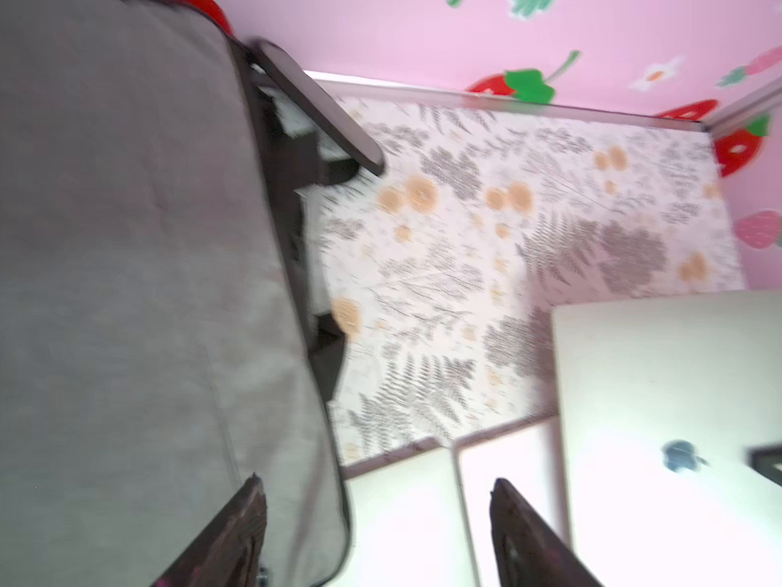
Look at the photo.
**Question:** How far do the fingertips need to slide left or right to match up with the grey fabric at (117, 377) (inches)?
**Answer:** Left by 6.0 in.

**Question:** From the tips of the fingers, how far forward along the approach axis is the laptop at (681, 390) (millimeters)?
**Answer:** 188 mm.

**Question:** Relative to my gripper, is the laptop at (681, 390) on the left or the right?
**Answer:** Right.

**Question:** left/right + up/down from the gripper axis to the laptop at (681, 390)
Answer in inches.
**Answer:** Right by 11.6 in, then down by 5.3 in.

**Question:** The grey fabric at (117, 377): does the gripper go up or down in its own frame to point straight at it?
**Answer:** Down.

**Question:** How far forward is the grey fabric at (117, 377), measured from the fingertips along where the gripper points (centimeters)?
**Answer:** 8.4 cm.

